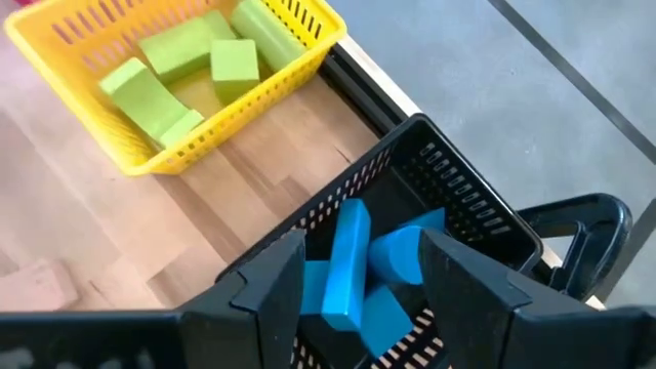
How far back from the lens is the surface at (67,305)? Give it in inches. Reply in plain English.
7.6 inches, roughly.
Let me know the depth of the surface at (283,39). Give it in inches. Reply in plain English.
Around 8.9 inches.
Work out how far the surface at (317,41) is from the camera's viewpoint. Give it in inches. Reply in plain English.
The surface at (317,41) sits about 9.0 inches away.
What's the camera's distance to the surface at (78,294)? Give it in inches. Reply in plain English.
Around 7.8 inches.
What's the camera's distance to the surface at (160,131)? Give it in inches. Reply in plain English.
Depth: 8.4 inches.
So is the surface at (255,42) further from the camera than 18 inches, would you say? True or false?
false
